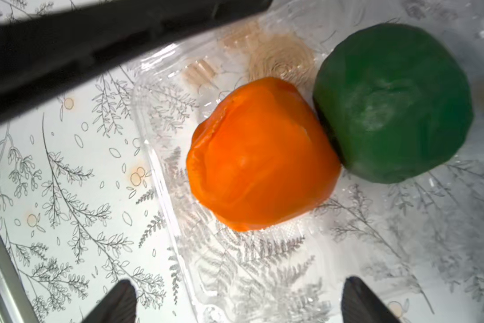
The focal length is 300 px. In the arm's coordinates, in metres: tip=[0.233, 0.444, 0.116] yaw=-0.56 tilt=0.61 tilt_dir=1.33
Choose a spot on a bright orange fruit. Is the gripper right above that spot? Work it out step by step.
Bright orange fruit: pixel (262, 159)
Where the gripper would land: (269, 228)
Offset right in the picture ≈ 0.005 m (measured parallel to the ground, though from here the point appears left of the landing spot)
Offset up in the picture ≈ 0.040 m
Picture right, in the arm's axes = (cos(yaw), sin(yaw)) = (cos(-0.56), sin(-0.56)) = (0.847, -0.531)
Picture up, in the arm's axes = (-sin(yaw), cos(yaw)) = (0.531, 0.847)
Move = offset right × picture right + offset up × picture up = 0.005 × (0.847, -0.531) + 0.040 × (0.531, 0.847) = (0.025, 0.031) m
New position = tip + move = (0.233, 0.444) + (0.025, 0.031) = (0.258, 0.475) m
Distance to move = √(0.025² + 0.031²) = 0.040 m
Lined up (within 0.02 m)? 0.040 ≥ 0.02, so no
